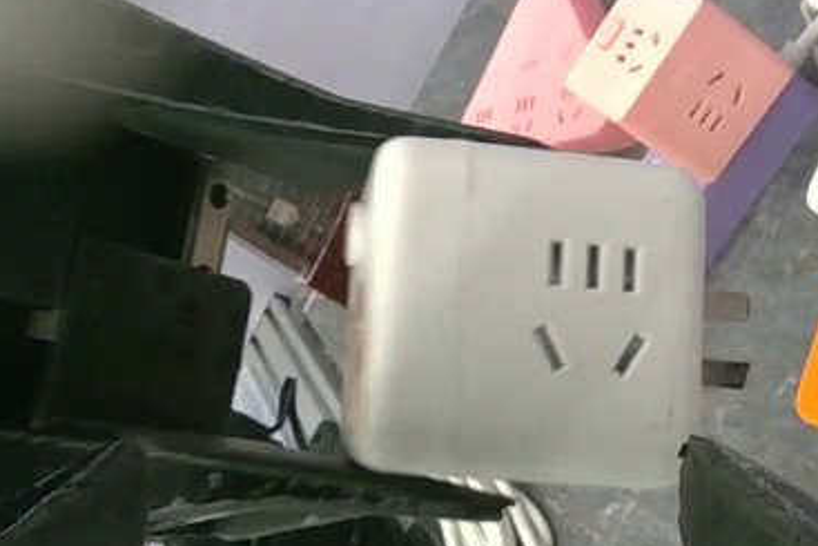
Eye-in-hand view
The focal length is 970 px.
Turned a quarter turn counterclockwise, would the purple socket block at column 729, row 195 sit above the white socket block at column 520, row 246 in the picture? yes
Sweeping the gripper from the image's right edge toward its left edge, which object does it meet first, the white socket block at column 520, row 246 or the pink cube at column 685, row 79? the pink cube
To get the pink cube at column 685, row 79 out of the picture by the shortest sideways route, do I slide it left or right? right
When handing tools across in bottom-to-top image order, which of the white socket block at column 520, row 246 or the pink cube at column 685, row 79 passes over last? the pink cube
